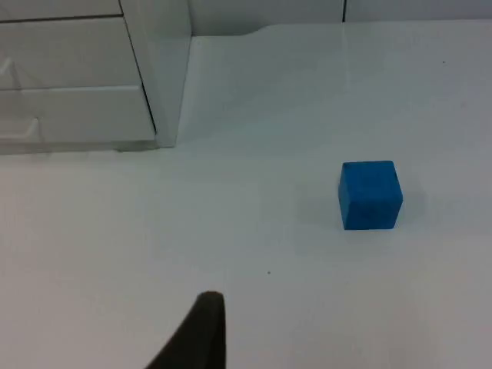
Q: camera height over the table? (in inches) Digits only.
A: 15.4
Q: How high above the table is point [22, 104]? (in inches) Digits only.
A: 3.5
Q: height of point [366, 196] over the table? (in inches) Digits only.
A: 2.0
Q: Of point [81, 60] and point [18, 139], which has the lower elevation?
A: point [18, 139]
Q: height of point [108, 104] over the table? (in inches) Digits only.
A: 3.4
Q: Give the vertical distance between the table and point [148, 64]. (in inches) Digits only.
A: 4.6
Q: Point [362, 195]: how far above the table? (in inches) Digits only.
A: 2.0
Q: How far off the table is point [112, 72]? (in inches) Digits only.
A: 4.8
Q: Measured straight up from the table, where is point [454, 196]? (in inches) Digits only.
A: 0.0
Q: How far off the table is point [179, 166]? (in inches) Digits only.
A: 0.0
